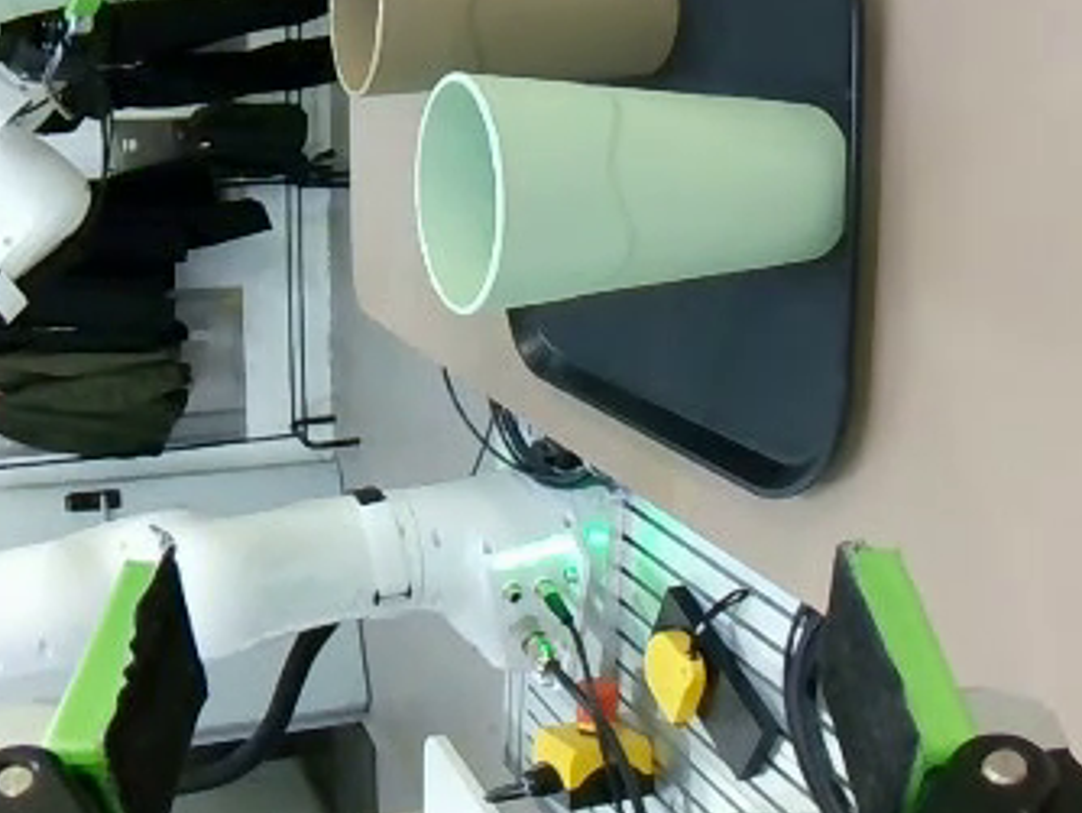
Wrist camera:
Question: Right or left? Which way must the tray located at x=727, y=370 be moved for it to appear horizontally centred in the photo?
Answer: left

Question: To get the tray located at x=727, y=370 over to the pale mint green cup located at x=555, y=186, would it have to go right or left in the image?
Answer: left

Question: Is the pale mint green cup less broad than 200 mm? True or false?
Answer: true

Question: Is the pale mint green cup down or up from the tray located at x=727, y=370, going by the image?
Answer: up

